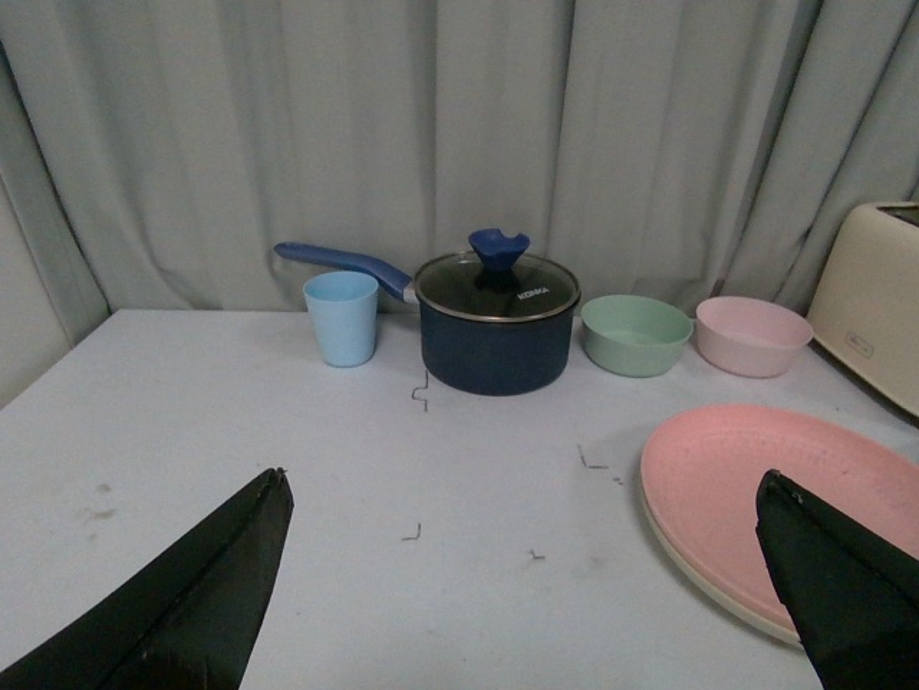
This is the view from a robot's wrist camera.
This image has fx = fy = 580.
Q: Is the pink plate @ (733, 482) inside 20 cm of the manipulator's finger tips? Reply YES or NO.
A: NO.
